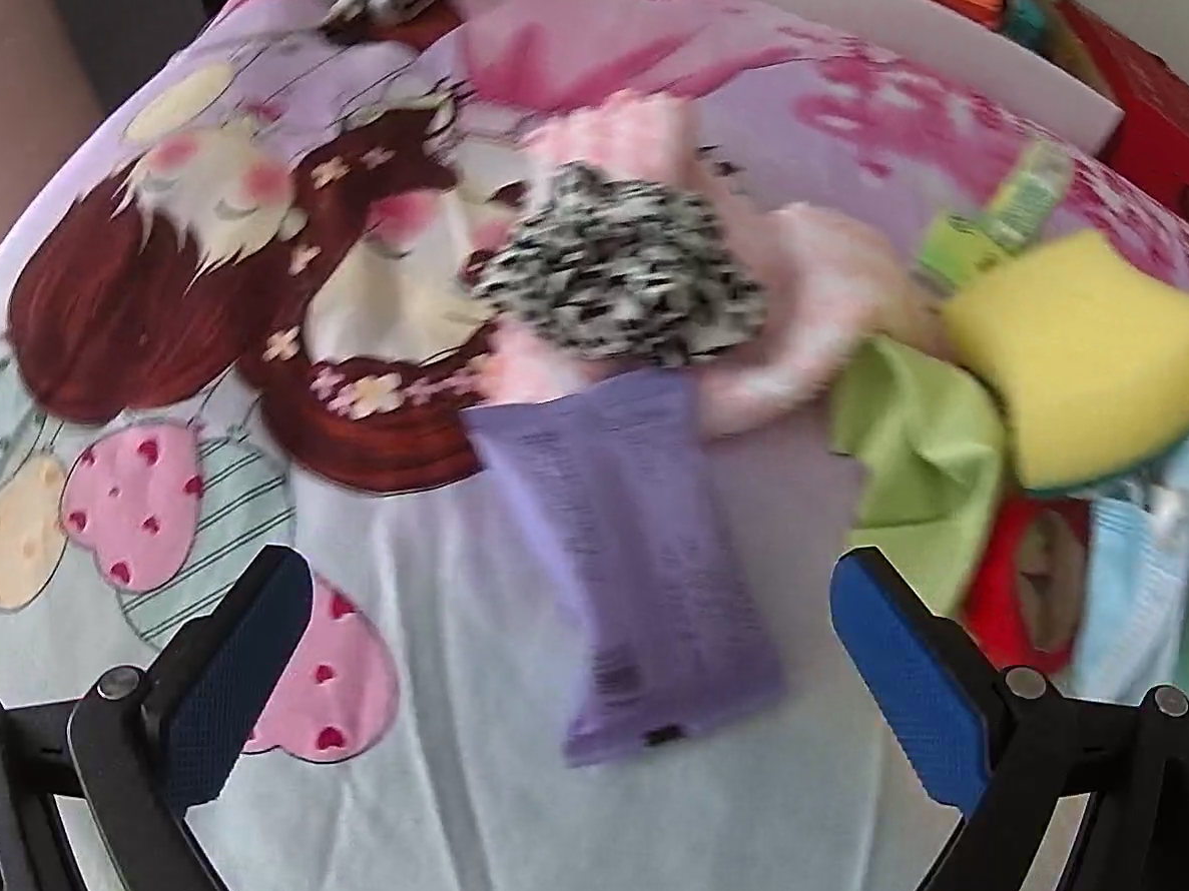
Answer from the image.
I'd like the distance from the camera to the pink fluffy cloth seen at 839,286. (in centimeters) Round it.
17 centimeters
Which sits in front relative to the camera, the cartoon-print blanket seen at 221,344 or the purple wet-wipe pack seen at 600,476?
the purple wet-wipe pack
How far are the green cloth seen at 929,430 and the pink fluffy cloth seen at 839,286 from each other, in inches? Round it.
2 inches
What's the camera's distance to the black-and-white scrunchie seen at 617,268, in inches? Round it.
7 inches
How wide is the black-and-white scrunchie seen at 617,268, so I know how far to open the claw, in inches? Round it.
2 inches
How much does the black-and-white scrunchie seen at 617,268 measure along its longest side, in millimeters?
78 millimeters
